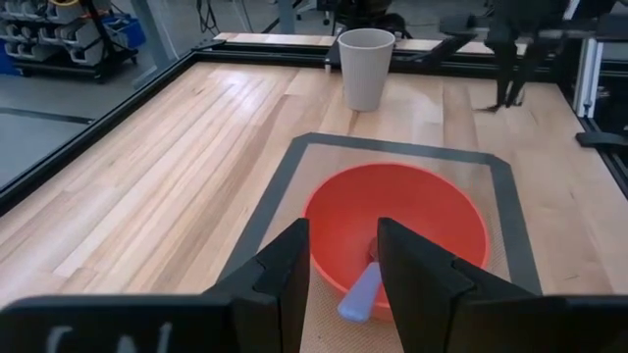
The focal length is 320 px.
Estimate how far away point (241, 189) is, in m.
0.41
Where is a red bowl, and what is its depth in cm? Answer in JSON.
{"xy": [397, 191], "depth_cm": 32.6}
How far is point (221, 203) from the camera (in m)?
0.39
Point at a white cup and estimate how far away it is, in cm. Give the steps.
Pixel: (371, 57)
Edges: (366, 28), (366, 111)
Size in the image = 111 - 28 = 83 px
Real size ≈ 12.8 cm
Depth = focal length · real size / size in the image = 320 · 12.8 / 83 = 49.3 cm
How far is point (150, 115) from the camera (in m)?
0.55
